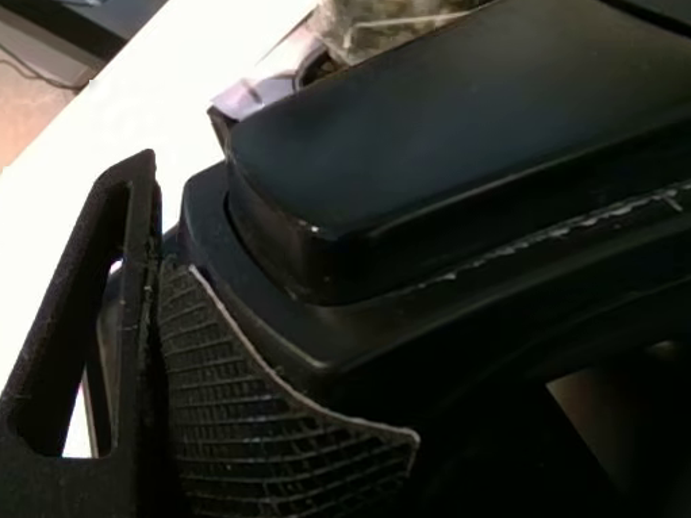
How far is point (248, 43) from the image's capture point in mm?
503

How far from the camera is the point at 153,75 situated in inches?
21.50

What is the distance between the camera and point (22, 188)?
0.610 meters

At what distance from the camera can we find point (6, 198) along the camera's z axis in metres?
0.620
